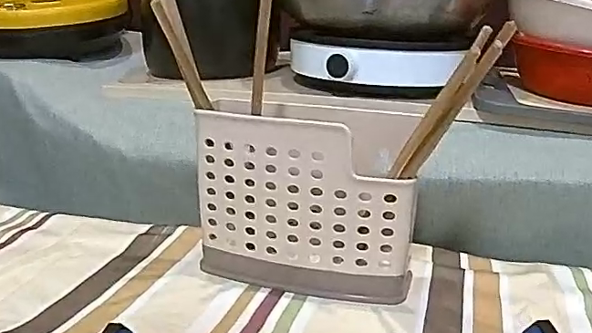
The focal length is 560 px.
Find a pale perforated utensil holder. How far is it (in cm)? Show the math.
Pixel: (291, 218)
Edges: (199, 195), (414, 218)
Span in the image = √((414 - 199)² + (218 - 195)²) = 216 px
True span ≈ 18.0 cm
Depth = focal length × true span / span in the image = 560 × 18.0 / 216 = 46.7 cm
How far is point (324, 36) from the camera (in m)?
0.662
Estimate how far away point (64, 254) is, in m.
0.496
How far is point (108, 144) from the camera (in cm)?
65.8
